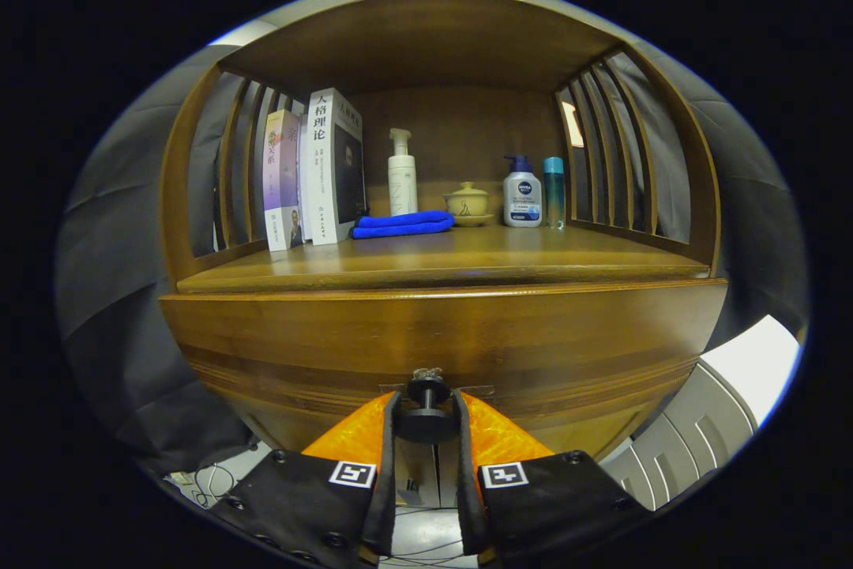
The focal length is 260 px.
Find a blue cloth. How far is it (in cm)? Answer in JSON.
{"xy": [425, 216], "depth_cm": 32.7}
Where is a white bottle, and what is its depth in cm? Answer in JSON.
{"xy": [400, 160], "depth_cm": 33.6}
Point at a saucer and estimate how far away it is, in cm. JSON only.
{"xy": [464, 220], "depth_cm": 37.6}
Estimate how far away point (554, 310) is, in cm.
13.7
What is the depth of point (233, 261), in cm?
25.3
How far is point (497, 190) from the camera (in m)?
0.44
